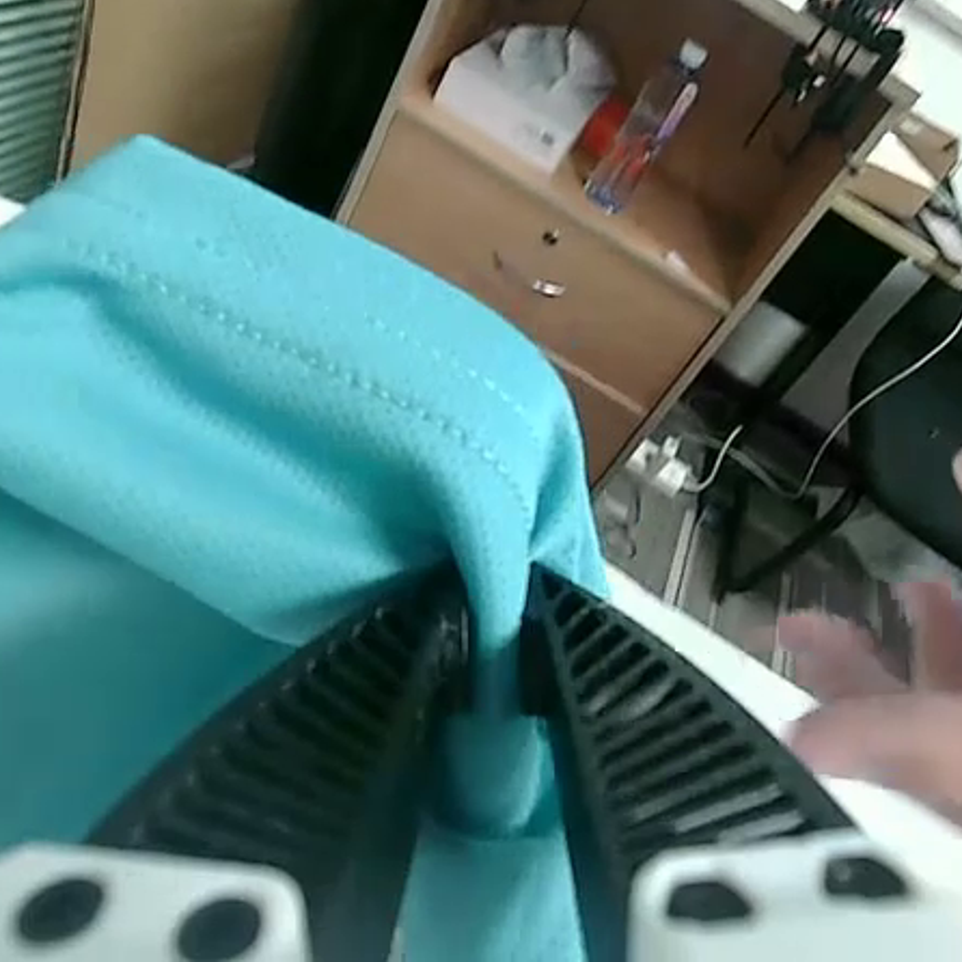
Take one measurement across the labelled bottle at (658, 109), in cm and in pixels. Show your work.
Actual size: about 24.2 cm
Endpoints: (596, 203), (701, 45)
Size in the image = sqrt((701 - 596)^2 + (203 - 45)^2) = 190 px
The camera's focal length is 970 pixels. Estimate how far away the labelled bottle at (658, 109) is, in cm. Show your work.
Distance = focal length * actual size / size in the image = 970 * 24.2 / 190 = 123.5 cm
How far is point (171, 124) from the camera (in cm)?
154.8
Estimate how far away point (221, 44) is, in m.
1.577
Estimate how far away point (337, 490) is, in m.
0.134
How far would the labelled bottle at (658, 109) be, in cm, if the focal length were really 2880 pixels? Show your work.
Distance = focal length * actual size / size in the image = 2880 * 24.2 / 190 = 366.8 cm
